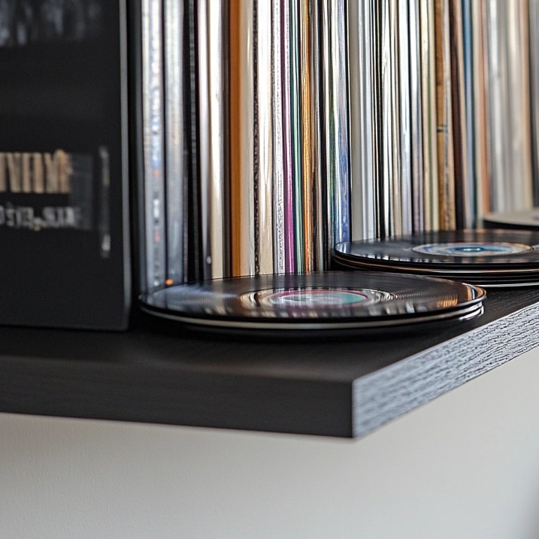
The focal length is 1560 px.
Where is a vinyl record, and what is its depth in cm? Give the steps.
Location: (314, 301)
Endpoints: (143, 304), (482, 297)
Apparent size = √((482 − 143)² + (304 − 297)²) = 339 px
Actual size ≈ 27.3 cm
Distance from the camera = focal length × actual size / apparent size = 1560 × 27.3 / 339 = 125.6 cm
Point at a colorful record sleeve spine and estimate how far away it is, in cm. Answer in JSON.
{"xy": [443, 90], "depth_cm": 173.9}
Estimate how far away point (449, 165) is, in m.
1.758
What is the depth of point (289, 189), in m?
1.430
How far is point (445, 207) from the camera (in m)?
1.759
